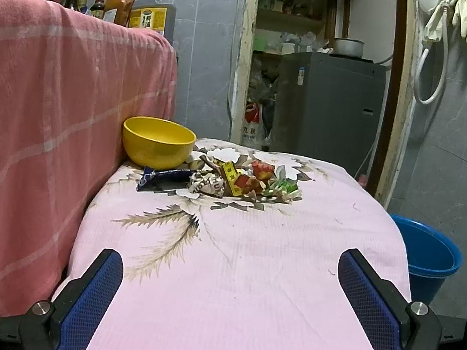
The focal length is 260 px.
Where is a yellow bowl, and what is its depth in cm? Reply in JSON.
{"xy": [155, 142], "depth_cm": 40.9}
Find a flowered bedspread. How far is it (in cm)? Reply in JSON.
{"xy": [229, 334], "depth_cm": 18.8}
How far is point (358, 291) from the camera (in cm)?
9.0
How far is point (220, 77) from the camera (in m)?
0.863
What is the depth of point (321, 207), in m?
0.385
